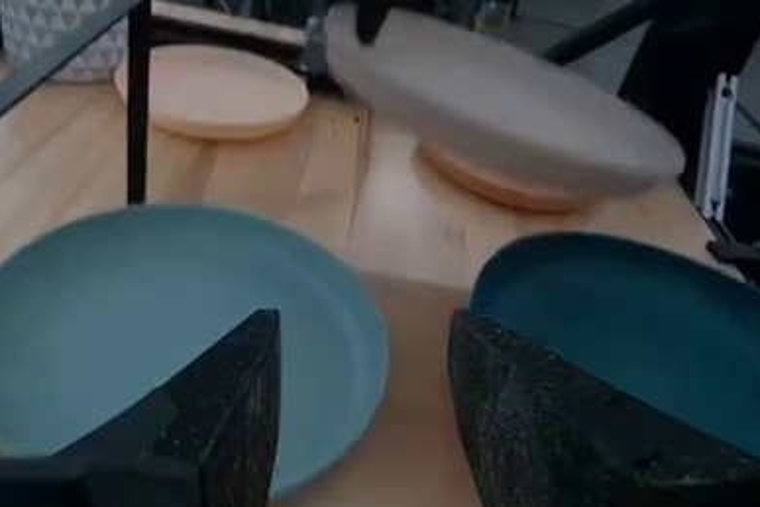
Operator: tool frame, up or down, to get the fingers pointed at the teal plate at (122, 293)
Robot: Down.
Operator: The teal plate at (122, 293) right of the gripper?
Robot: nope
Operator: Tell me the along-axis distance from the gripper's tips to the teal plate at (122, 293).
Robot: Approximately 18.7 cm.
